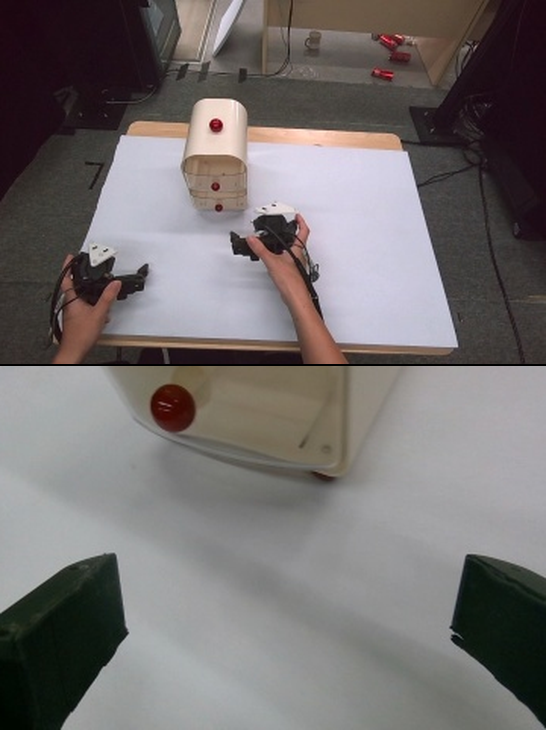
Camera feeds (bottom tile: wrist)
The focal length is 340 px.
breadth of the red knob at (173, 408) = 17 mm
